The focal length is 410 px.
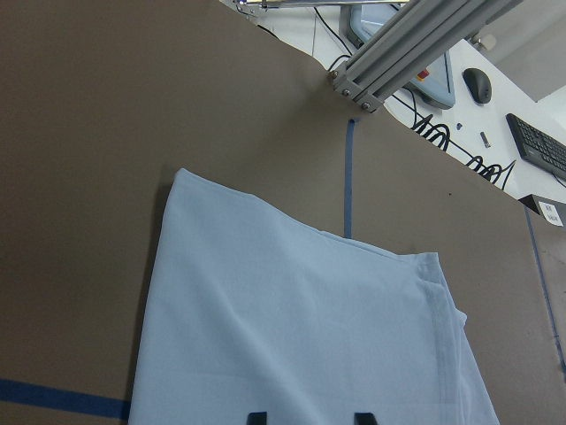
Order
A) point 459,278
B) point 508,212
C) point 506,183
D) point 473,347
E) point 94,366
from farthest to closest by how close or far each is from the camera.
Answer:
point 506,183
point 508,212
point 459,278
point 473,347
point 94,366

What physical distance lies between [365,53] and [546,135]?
1.046m

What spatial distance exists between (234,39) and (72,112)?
0.203m

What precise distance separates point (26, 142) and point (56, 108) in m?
0.036

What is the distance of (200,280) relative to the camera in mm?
301

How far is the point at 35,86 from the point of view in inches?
11.32

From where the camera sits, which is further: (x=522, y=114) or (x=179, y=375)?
(x=522, y=114)

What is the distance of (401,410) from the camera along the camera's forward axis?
36.2 cm

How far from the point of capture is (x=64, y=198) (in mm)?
269

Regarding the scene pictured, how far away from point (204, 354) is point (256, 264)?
0.084 meters

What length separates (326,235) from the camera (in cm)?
39.6

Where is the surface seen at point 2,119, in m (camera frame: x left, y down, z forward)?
(0.183, -0.062, 0.266)

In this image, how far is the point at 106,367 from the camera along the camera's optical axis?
9.63 inches

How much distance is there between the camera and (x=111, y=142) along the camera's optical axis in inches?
11.98

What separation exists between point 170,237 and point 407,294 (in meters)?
0.256

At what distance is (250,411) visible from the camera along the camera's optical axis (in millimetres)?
283

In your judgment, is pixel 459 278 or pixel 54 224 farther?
pixel 459 278

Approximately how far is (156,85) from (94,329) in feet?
0.675

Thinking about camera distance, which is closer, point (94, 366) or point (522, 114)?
point (94, 366)

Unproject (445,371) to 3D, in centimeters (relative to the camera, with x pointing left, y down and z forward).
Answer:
(-16.2, 15.7, 41.2)

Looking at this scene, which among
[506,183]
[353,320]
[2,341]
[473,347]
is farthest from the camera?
[506,183]

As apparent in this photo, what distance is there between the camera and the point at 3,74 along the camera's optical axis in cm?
27.7

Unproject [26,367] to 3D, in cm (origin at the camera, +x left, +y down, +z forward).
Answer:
(13.9, 8.3, 22.2)
